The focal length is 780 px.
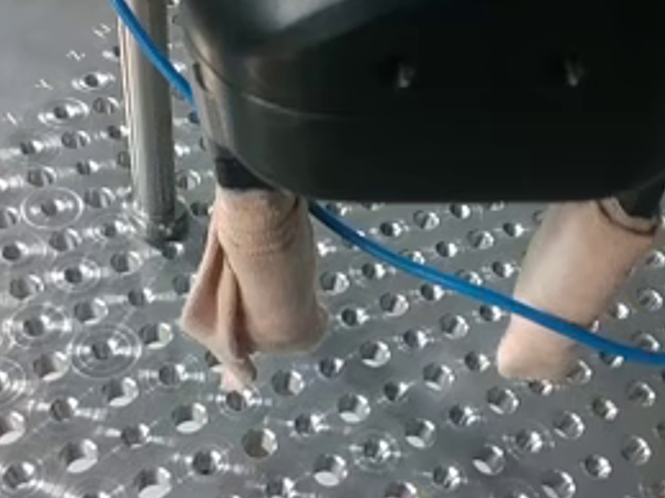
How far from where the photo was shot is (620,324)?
0.822 feet

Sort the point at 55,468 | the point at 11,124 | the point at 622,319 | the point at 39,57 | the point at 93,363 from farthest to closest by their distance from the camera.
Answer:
the point at 39,57
the point at 11,124
the point at 622,319
the point at 93,363
the point at 55,468

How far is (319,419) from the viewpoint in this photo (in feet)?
0.70

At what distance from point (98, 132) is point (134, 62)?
7.8cm

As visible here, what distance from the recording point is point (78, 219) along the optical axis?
250 millimetres

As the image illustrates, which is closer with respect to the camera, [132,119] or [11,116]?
[132,119]

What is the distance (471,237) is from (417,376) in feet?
0.20

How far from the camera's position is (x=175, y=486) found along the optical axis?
0.651ft

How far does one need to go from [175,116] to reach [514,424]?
16.1 cm

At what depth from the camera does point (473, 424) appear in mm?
220

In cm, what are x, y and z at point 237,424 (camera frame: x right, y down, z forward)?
(-2.6, 4.8, 21.1)

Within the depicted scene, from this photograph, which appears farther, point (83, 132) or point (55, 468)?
point (83, 132)

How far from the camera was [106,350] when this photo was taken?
222mm

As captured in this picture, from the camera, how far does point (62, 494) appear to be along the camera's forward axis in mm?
194

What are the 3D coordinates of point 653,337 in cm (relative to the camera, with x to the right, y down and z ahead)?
(10.4, 2.9, 24.8)

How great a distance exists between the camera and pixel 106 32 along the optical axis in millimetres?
312

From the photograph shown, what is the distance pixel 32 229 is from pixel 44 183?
0.02 metres
